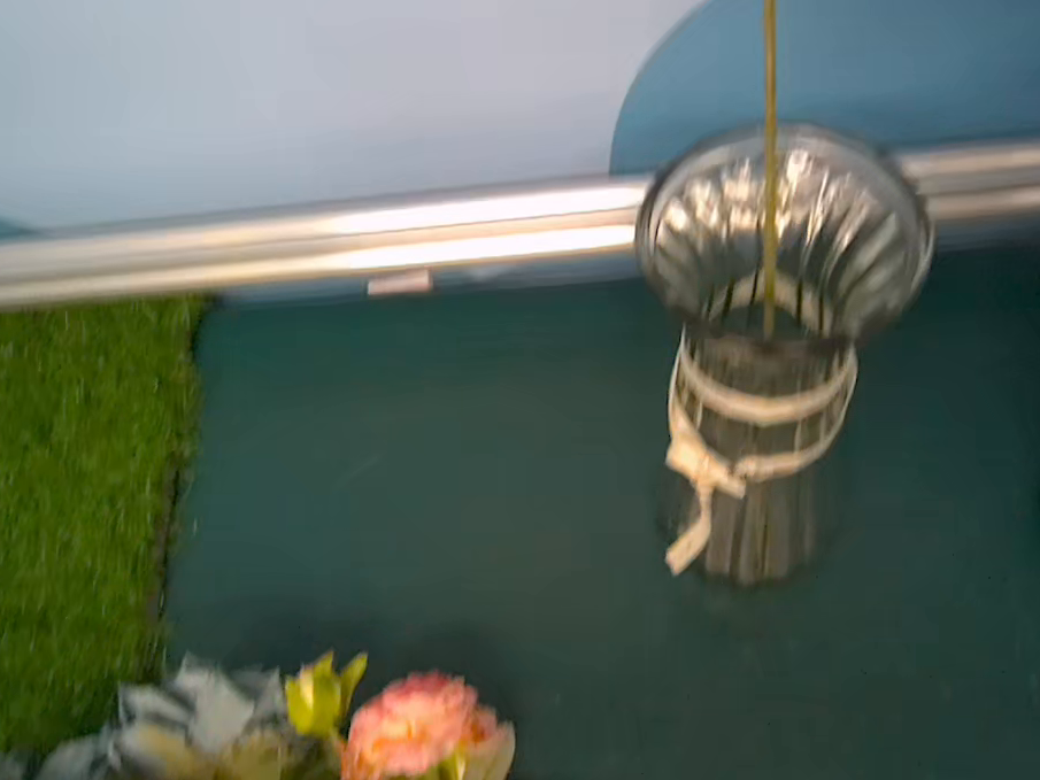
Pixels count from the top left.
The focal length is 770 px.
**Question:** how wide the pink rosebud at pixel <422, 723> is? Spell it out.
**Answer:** four centimetres

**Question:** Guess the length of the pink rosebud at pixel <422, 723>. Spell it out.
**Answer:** seven centimetres

